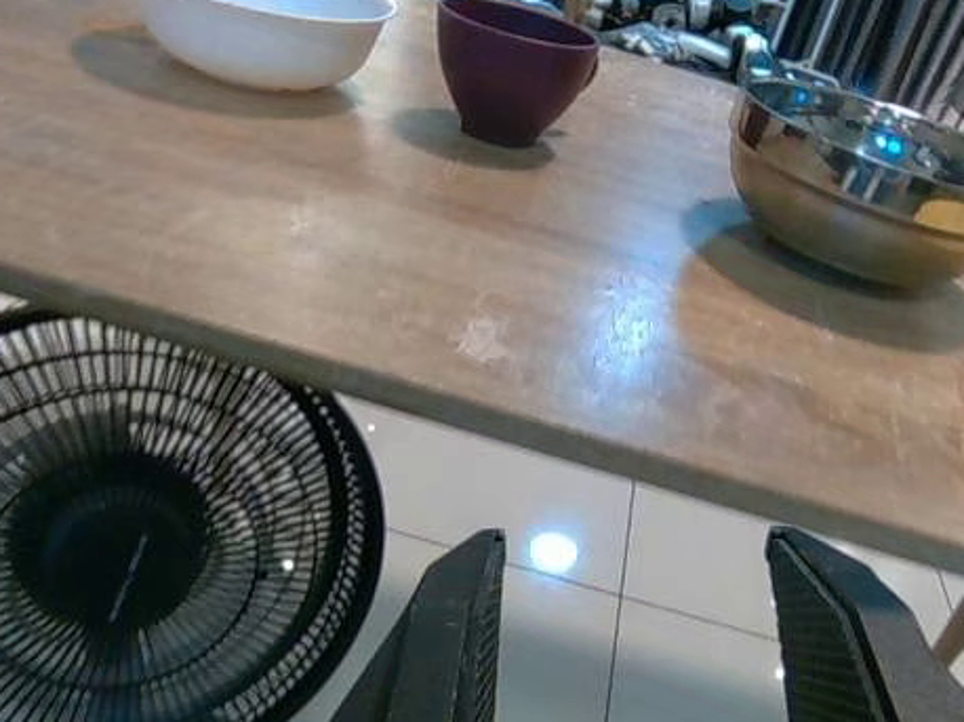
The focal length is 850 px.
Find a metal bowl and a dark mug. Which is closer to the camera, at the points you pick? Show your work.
Metal bowl: pixel (876, 192), depth ~ 38.8 cm
Dark mug: pixel (516, 66), depth ~ 43.5 cm
Depths: 38.8 < 43.5
Answer: metal bowl
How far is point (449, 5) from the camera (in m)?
0.458
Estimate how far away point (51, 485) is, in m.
0.464
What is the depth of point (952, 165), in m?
0.474
